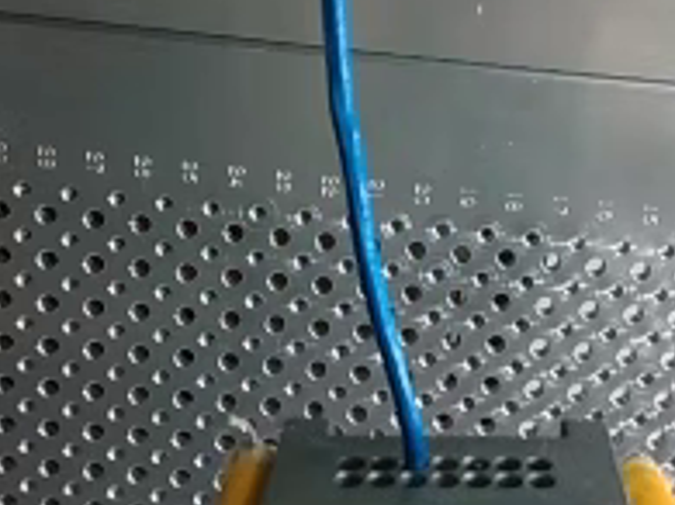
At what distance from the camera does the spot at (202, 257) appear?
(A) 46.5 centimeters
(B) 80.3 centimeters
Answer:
A
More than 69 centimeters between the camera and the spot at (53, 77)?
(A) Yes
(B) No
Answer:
B
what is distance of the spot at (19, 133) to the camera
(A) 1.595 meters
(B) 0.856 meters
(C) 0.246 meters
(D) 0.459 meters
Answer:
D
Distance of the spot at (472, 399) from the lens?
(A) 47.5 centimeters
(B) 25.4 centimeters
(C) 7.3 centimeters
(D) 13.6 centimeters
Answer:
A
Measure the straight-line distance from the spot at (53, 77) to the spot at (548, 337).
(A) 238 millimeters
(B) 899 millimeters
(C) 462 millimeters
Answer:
A
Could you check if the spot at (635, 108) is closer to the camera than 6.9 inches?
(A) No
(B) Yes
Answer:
A
